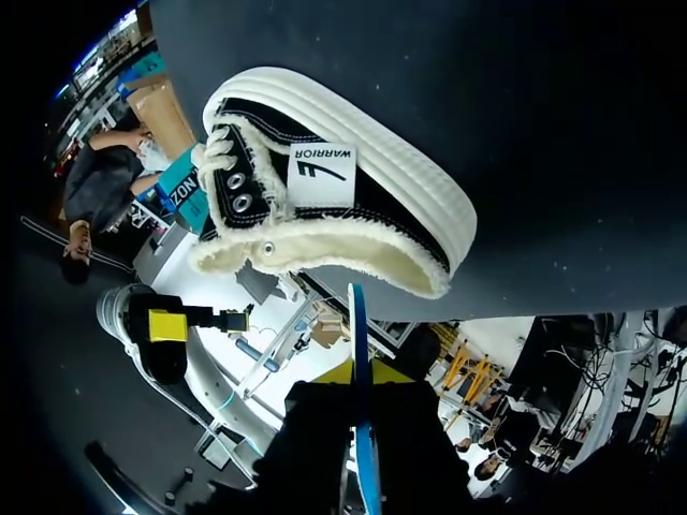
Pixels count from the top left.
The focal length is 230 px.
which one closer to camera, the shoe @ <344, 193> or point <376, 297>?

shoe @ <344, 193>

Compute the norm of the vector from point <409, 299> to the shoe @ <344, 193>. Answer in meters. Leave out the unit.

0.229

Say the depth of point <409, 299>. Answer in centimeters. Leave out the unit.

31.4

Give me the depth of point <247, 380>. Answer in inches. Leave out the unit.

53.9

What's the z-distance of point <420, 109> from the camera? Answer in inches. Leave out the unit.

3.5

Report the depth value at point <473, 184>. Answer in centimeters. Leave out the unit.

10.5

